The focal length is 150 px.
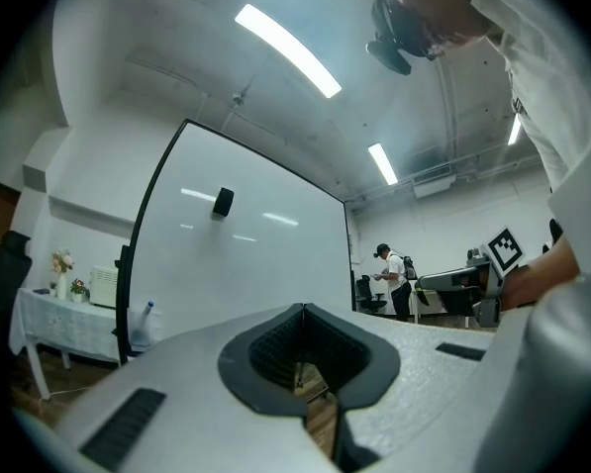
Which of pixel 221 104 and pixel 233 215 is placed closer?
pixel 233 215

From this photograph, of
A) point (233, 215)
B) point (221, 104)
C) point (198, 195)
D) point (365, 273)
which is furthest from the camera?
point (365, 273)

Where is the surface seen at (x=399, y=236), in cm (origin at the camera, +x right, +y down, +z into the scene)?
(271.7, 0.2, 344.0)

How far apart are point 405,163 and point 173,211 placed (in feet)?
13.055

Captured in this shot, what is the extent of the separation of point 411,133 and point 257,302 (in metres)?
3.401

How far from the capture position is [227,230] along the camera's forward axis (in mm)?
548

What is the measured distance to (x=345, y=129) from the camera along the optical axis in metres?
2.117

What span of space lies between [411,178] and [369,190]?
1.008m

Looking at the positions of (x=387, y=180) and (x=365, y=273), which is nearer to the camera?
(x=387, y=180)

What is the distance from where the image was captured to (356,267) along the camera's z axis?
3.834m

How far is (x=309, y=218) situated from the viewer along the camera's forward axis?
3.081 ft

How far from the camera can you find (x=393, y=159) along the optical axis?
2658mm

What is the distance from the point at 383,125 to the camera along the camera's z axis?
1.944 m

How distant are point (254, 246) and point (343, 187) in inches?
123.92

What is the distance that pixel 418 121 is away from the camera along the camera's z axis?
1.689 meters

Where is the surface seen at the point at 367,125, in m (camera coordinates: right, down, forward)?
(1.205, -1.876, 2.001)

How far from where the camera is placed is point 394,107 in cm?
158.7

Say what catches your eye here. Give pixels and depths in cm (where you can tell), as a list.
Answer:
- whiteboard (243, 252): 60.2 cm
- cloth-covered table (56, 326)
